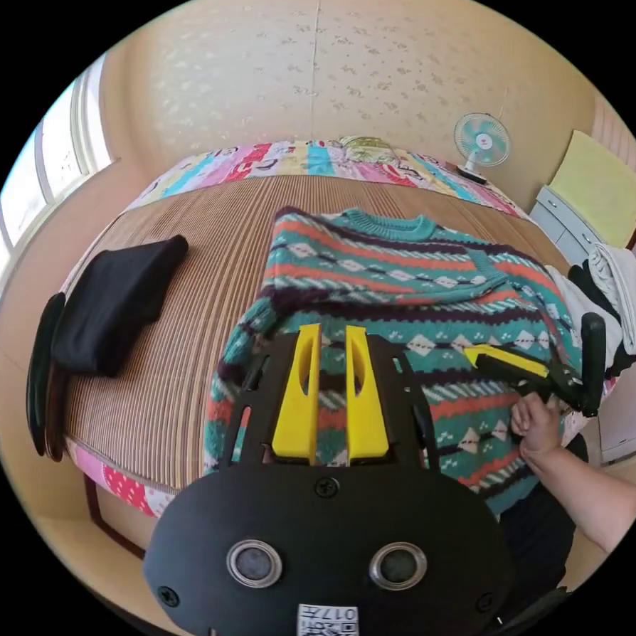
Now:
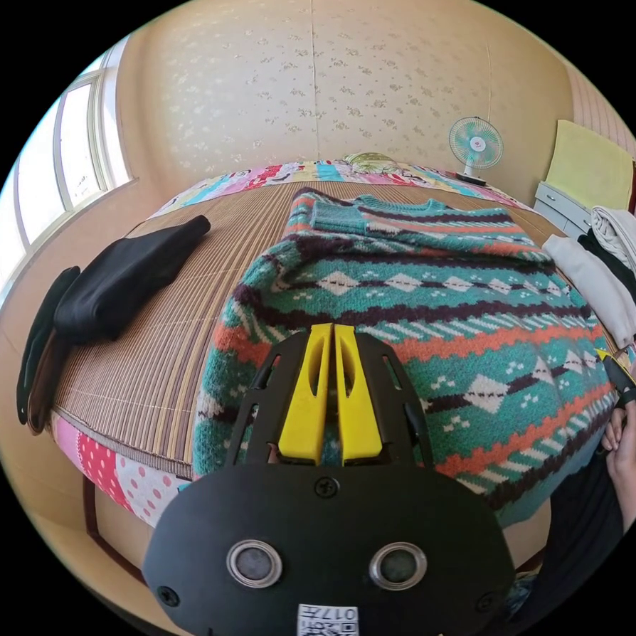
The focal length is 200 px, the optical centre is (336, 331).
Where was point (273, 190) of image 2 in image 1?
[257, 185]
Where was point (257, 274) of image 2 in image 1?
[234, 348]
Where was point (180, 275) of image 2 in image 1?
[164, 309]
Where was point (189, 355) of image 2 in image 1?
[188, 410]
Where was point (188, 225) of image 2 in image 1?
[167, 247]
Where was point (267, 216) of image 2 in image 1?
[248, 230]
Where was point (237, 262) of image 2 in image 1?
[218, 303]
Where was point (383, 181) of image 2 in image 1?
[376, 176]
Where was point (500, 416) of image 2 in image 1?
hidden
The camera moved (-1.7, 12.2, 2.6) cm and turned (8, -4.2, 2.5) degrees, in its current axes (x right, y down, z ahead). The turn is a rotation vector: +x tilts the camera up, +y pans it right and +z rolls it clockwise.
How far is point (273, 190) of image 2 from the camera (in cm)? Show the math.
Same point in image 1: (257, 185)
Lens distortion: too large to triangulate
Depth: about 67.8 cm
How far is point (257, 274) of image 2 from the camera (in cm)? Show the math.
Same point in image 1: (234, 348)
Lens distortion: too large to triangulate
Depth: about 20.6 cm
